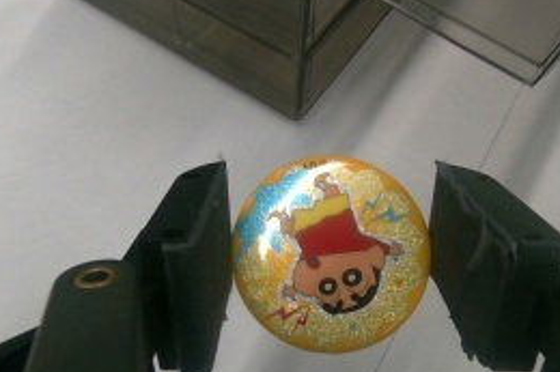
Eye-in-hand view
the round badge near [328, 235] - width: 39 mm
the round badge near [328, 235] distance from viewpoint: 93 mm
